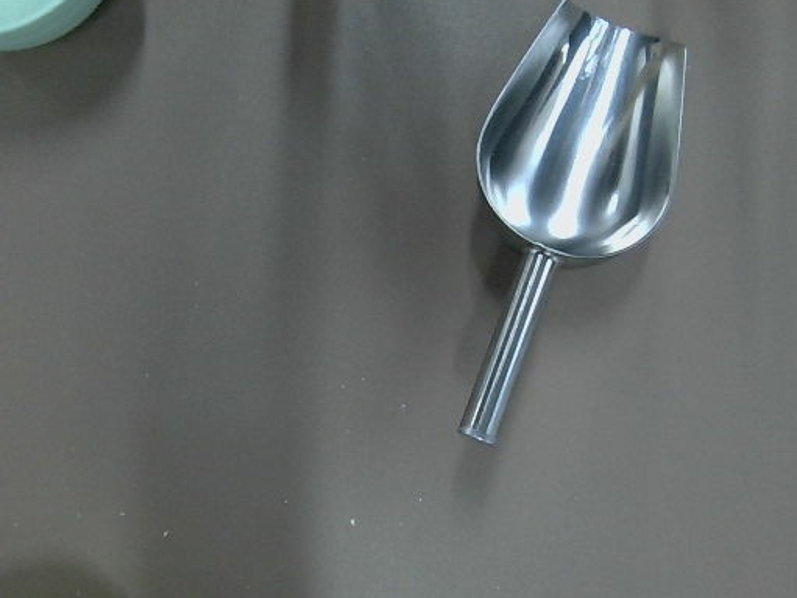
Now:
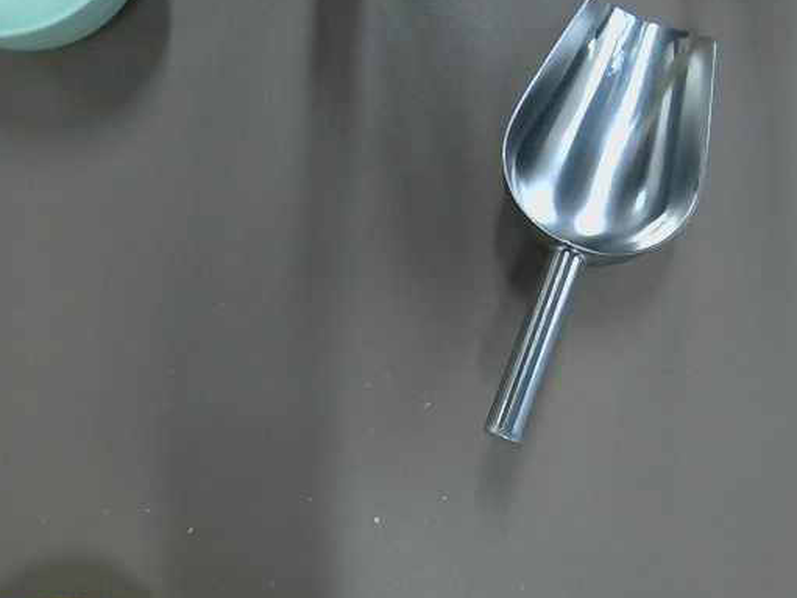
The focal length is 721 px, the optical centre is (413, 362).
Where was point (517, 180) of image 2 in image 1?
[491, 183]
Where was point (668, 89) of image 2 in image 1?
[640, 94]
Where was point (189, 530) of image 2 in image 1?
[164, 533]
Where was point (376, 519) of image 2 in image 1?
[352, 520]
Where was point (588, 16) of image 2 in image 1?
[562, 20]
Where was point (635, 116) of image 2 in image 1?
[608, 120]
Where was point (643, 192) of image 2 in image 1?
[615, 196]
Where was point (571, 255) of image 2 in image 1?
[544, 258]
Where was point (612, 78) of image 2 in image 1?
[585, 82]
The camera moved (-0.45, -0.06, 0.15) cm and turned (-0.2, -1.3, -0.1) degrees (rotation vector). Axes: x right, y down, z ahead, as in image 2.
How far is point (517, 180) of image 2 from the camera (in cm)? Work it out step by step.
In image 1: (491, 183)
Lens distortion: small
With the camera's turn undone = (491, 183) rotated by (0.2, 1.3, 0.1) degrees = (508, 180)
Parallax in x = 508 - 517 = -9 px, too small to triangulate
Estimated depth ~ 34.7 cm
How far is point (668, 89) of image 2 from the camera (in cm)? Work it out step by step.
In image 1: (640, 94)
Lens distortion: small
With the camera's turn undone = (640, 94) rotated by (0.2, 1.3, 0.1) degrees = (659, 90)
Parallax in x = 659 - 668 = -9 px, too small to triangulate
Estimated depth ~ 37.1 cm
